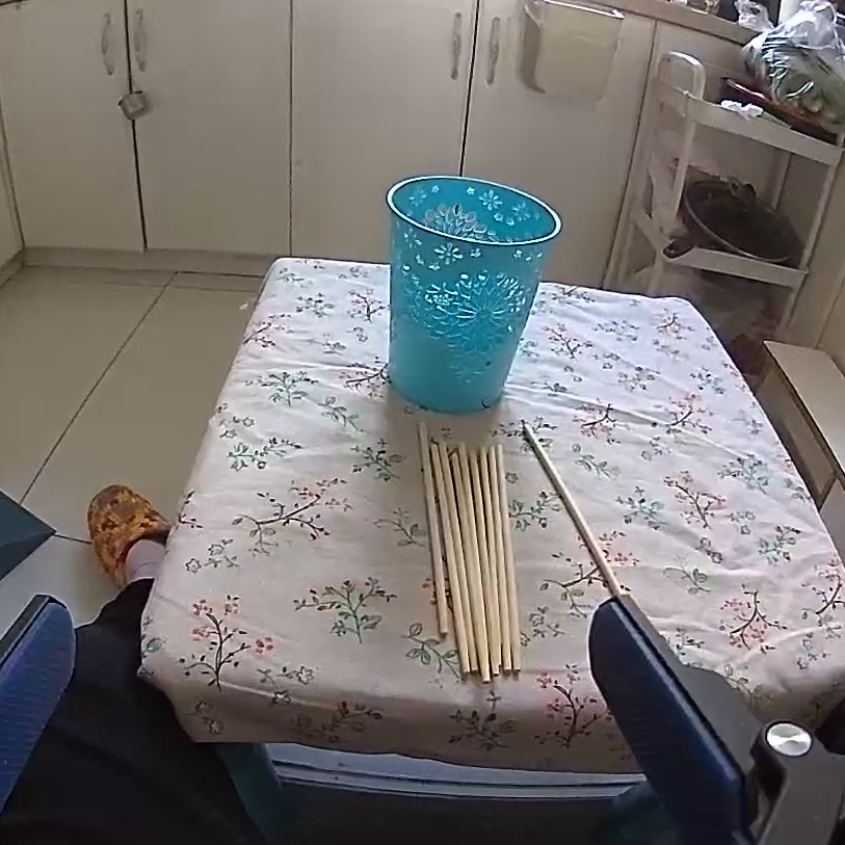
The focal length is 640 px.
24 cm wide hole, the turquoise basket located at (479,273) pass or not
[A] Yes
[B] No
[A]
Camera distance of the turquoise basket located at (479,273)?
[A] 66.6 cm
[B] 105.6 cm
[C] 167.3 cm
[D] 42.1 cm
[D]
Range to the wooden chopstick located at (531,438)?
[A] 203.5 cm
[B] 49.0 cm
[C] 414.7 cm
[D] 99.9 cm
[B]
